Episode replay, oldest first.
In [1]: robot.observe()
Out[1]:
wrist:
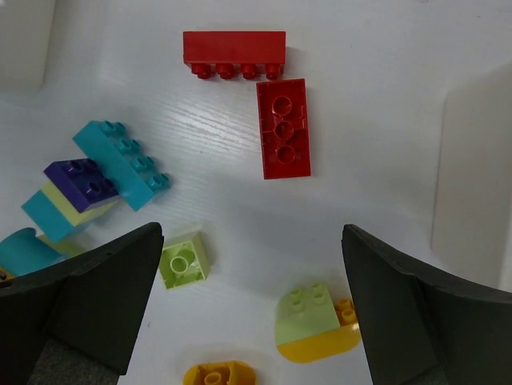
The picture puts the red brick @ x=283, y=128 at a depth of 8 inches.
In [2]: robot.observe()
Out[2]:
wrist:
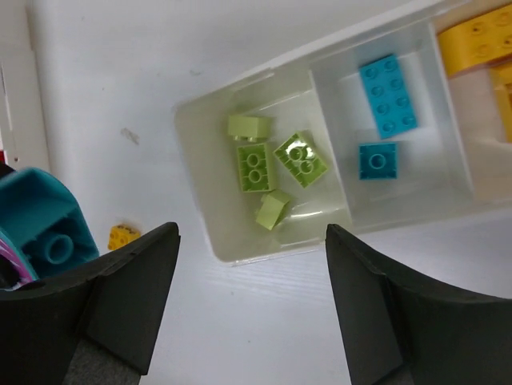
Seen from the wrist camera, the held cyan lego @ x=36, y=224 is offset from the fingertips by 3 inches to the left.
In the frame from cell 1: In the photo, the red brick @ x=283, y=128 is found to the right of the gripper.
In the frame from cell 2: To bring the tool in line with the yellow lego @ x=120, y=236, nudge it left.
